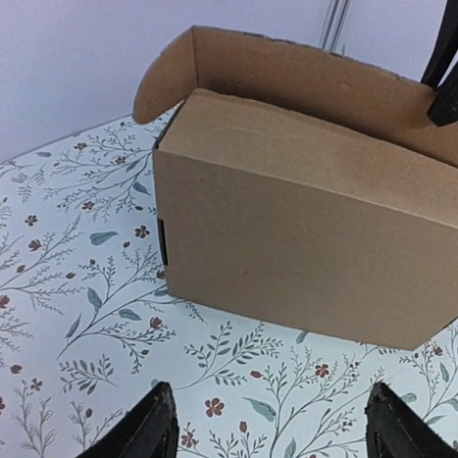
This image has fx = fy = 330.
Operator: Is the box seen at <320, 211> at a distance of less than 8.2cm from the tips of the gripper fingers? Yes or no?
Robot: No.
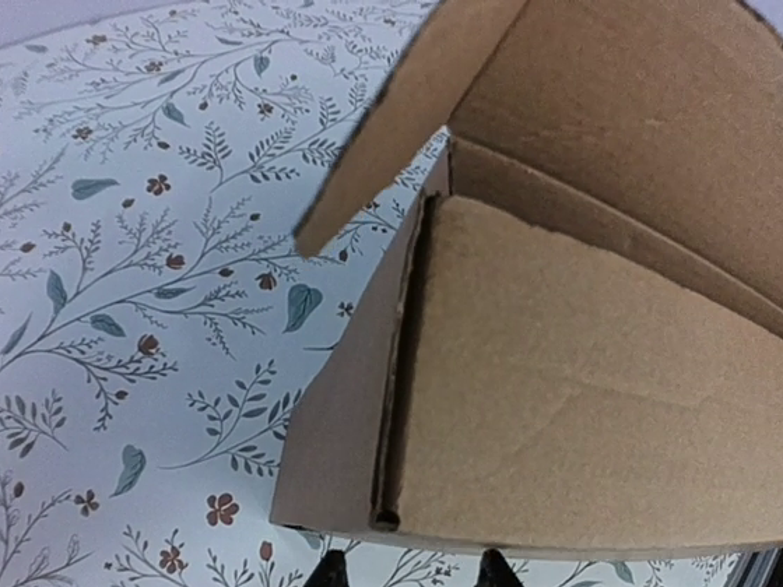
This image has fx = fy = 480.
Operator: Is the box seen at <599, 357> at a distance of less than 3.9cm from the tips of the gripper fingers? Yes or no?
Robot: No.
